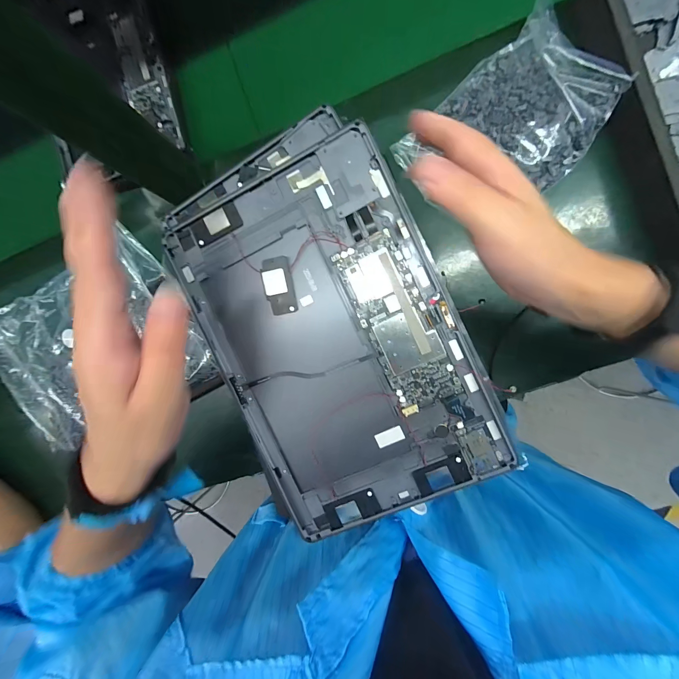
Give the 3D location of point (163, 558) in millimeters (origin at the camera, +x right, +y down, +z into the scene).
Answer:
(-160, 199, 281)

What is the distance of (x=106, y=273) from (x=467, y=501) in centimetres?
28.2

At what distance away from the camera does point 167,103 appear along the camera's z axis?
0.37 m

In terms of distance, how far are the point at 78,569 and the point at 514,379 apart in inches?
17.61

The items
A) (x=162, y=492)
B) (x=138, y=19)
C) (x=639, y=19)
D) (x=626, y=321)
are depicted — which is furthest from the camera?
(x=138, y=19)

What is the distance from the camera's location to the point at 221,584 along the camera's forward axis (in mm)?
230

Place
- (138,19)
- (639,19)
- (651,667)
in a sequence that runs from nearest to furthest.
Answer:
(651,667)
(639,19)
(138,19)

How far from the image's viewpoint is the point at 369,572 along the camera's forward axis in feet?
0.63

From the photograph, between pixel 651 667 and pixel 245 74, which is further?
pixel 245 74

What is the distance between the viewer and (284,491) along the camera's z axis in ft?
0.77

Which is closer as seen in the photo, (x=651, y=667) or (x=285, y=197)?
(x=651, y=667)

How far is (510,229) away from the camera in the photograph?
0.17 meters

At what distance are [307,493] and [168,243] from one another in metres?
0.21

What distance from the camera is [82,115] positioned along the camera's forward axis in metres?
0.26

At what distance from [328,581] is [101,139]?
410 millimetres

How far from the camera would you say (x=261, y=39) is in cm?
36.2

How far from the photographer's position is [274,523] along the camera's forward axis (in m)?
0.28

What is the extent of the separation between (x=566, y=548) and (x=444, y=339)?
5.81 inches

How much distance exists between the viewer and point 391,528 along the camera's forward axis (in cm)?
22.0

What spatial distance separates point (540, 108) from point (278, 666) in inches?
19.49

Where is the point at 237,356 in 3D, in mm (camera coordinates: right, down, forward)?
(-77, 13, 232)

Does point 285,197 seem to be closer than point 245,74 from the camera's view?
Yes

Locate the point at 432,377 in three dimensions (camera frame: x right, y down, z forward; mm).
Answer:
(65, 26, 214)
